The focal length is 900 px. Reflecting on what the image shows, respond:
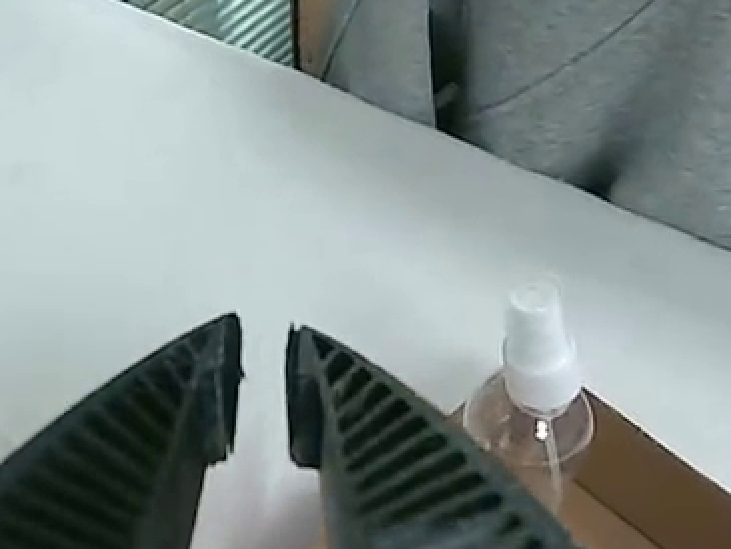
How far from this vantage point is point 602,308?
452 millimetres

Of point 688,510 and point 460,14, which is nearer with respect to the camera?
point 688,510

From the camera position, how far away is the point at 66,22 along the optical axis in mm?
608

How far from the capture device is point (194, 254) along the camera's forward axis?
464 millimetres

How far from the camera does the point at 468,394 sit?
1.357 feet

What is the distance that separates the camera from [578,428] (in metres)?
0.30

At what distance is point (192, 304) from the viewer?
1.447ft

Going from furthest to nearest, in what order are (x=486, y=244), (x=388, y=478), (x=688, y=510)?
(x=486, y=244), (x=688, y=510), (x=388, y=478)

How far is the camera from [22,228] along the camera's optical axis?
471mm

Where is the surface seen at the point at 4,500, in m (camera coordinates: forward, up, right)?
(0.092, -0.023, -0.037)

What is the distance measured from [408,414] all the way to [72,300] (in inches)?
14.21

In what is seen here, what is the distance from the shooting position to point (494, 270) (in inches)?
18.33

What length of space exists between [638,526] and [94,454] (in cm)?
31.5

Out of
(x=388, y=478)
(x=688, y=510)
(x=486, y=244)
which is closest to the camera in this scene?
(x=388, y=478)

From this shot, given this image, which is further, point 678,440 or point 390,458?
point 678,440

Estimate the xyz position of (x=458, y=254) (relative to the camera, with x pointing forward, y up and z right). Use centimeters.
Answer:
(47.2, 1.1, 4.8)

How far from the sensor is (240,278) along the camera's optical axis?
0.45 metres

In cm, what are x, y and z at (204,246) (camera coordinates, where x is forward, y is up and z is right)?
(46.7, 1.5, -8.4)

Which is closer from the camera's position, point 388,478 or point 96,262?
point 388,478

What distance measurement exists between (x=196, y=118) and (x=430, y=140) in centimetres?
14.3

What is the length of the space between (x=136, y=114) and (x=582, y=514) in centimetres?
34.0

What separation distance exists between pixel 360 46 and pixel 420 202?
11.3cm

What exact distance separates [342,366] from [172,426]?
0.97 inches
